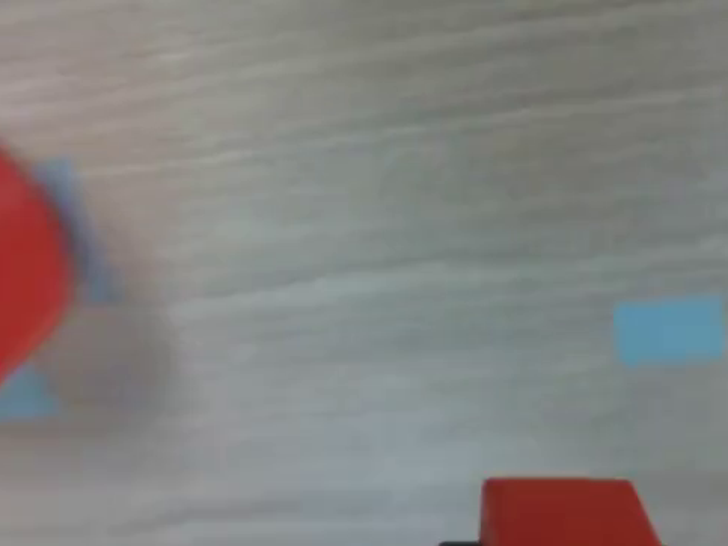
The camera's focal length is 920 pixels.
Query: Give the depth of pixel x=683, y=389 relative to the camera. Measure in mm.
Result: Approximately 254 mm.
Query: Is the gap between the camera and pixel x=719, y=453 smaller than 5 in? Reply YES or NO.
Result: NO
